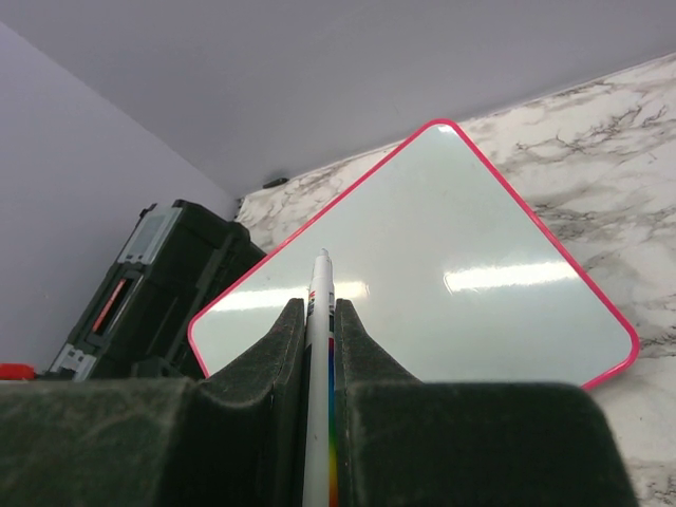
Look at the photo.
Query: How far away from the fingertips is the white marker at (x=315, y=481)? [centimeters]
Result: Close to 7.0 centimeters.
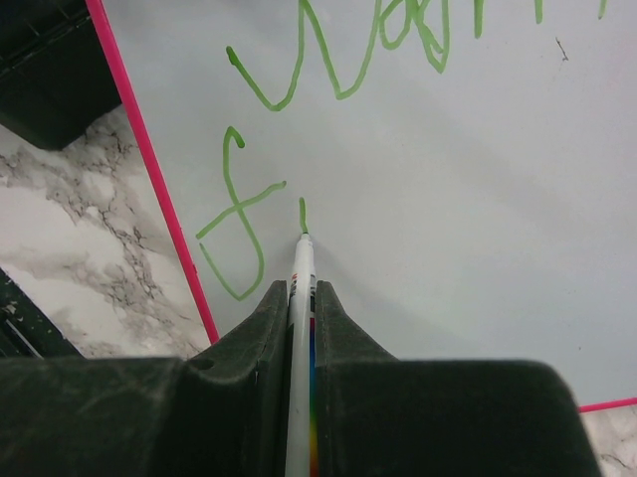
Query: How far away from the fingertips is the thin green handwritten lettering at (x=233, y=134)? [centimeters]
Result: Close to 7.3 centimeters.
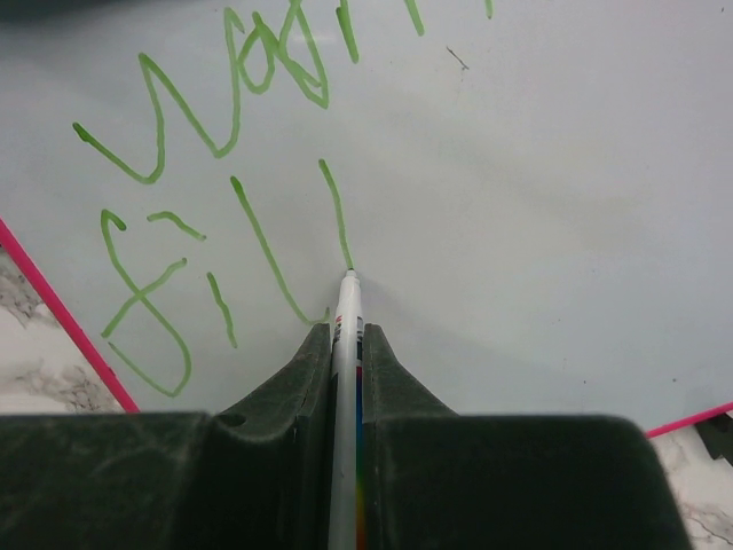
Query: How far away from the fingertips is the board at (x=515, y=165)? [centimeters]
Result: Close to 9.5 centimeters.
